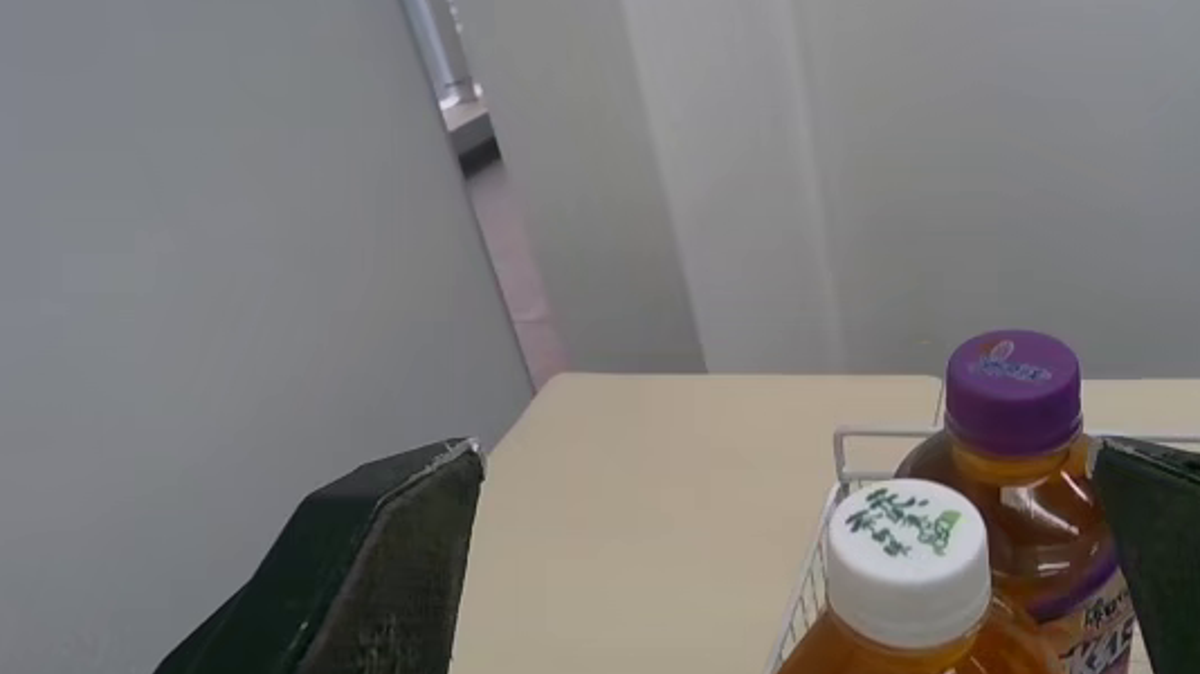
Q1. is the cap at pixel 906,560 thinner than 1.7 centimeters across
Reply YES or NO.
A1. NO

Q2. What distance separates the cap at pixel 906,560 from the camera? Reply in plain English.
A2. Along the camera's viewing axis, the cap at pixel 906,560 is 16.1 centimeters out.

